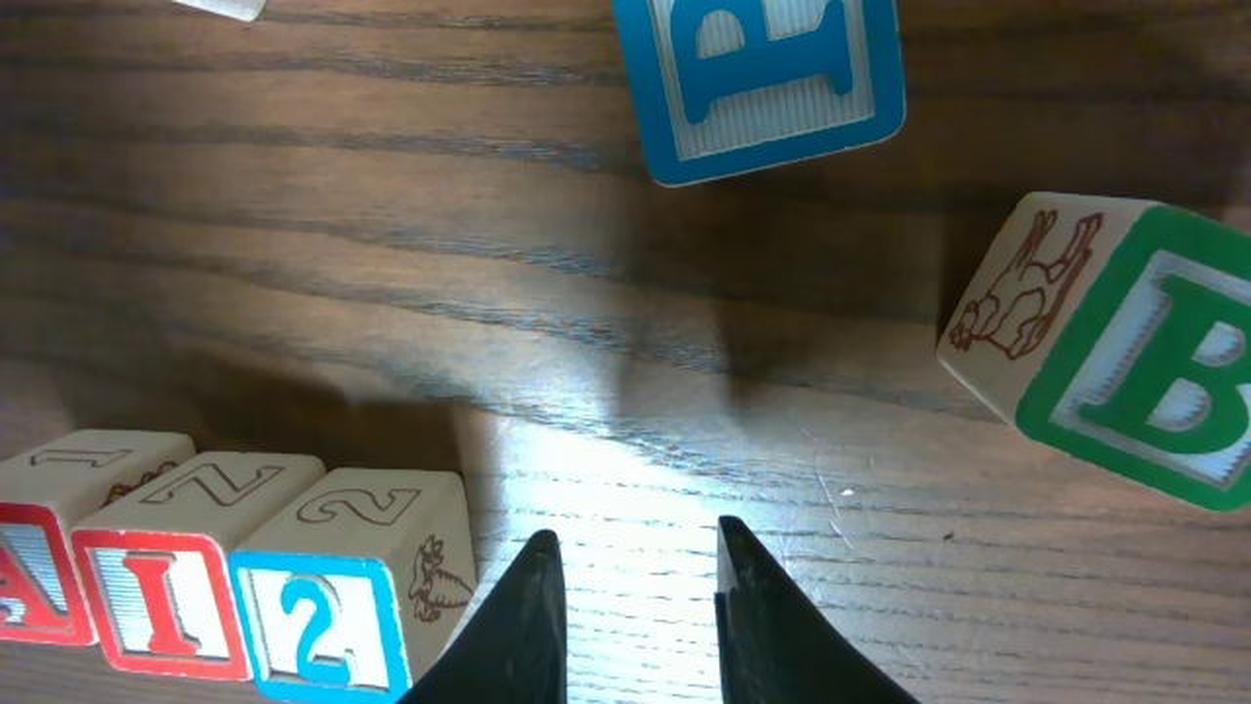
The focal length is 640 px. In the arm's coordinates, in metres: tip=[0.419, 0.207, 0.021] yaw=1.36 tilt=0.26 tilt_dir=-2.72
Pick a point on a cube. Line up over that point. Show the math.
Cube: pixel (354, 568)
Going straight down, the gripper lands at: (642, 498)
Gap right in the picture ≈ -0.042 m
Gap up in the picture ≈ -0.002 m
Picture right, in the arm's axes = (cos(yaw), sin(yaw)) = (cos(1.36), sin(1.36)) = (0.209, 0.978)
Picture up, in the arm's axes = (-sin(yaw), cos(yaw)) = (-0.978, 0.209)
Move = gap right × picture right + gap up × picture up = -0.042 × (0.209, 0.978) + (-0.002) × (-0.978, 0.209) = (-0.007, -0.041) m
Goal = tip + move = (0.419, 0.207) + (-0.007, -0.041) = (0.412, 0.166) m
Length of the move = √((-0.007)² + (-0.041)²) = 0.042 m
Lined up already (within 0.02 m)? 0.042 ≥ 0.02, so no
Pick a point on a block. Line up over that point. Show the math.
Block: pixel (1091, 341)
Going straight down, the gripper lands at: (642, 498)
Gap right in the picture ≈ 0.057 m
Gap up in the picture ≈ 0.039 m
Picture right, in the arm's axes = (cos(yaw), sin(yaw)) = (cos(1.36), sin(1.36)) = (0.209, 0.978)
Picture up, in the arm's axes = (-sin(yaw), cos(yaw)) = (-0.978, 0.209)
Move = gap right × picture right + gap up × picture up = 0.057 × (0.209, 0.978) + 0.039 × (-0.978, 0.209) = (-0.026, 0.064) m
Goal = tip + move = (0.419, 0.207) + (-0.026, 0.064) = (0.393, 0.271) m
Length of the move = √((-0.026)² + 0.064²) = 0.069 m
Lined up already (within 0.02 m)? 0.069 ≥ 0.02, so no
